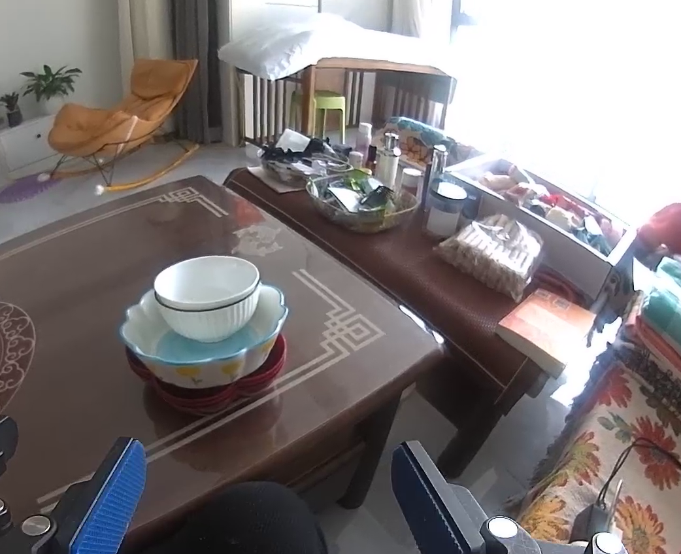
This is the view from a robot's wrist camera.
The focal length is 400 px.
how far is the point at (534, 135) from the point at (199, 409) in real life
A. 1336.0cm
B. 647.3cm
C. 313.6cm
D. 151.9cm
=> C
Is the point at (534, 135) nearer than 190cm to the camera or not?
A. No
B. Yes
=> A
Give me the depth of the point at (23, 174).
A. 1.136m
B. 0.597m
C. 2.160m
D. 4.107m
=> C
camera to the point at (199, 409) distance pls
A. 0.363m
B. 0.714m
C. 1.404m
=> A
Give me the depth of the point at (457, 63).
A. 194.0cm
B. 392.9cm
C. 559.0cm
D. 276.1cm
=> D
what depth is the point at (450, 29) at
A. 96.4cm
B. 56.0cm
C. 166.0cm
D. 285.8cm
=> D
